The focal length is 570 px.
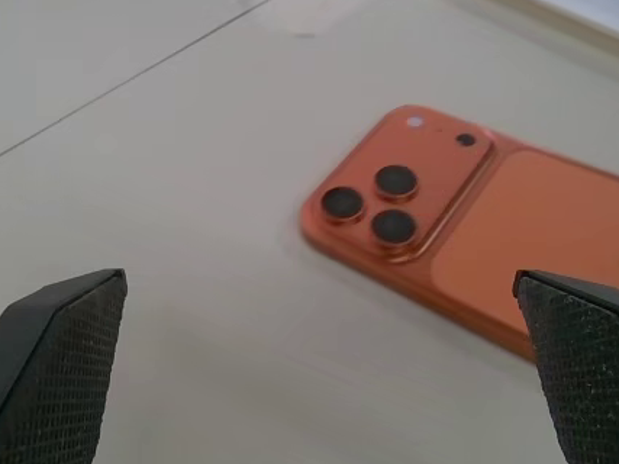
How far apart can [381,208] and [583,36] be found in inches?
5.92

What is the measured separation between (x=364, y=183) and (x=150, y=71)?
0.141 meters

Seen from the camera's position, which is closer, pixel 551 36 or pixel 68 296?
pixel 68 296

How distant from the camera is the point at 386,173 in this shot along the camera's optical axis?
0.195m

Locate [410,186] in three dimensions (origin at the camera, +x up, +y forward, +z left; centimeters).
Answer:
(1.5, 19.0, -3.3)

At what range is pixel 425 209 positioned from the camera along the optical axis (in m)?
0.186

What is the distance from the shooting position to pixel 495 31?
27.4 cm

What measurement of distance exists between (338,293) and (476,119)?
10.1 cm

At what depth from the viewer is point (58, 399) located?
6.9 centimetres

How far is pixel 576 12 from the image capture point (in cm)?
27.1

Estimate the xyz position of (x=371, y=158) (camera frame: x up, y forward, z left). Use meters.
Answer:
(0.026, 0.205, -0.022)

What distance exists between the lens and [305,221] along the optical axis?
19.0 cm

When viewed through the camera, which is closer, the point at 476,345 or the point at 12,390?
the point at 12,390

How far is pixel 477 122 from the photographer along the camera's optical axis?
0.237m

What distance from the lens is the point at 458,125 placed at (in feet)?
0.689

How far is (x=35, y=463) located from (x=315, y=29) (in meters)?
0.263

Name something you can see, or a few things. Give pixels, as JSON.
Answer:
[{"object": "phone", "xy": [502, 221]}]

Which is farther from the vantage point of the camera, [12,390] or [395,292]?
[395,292]
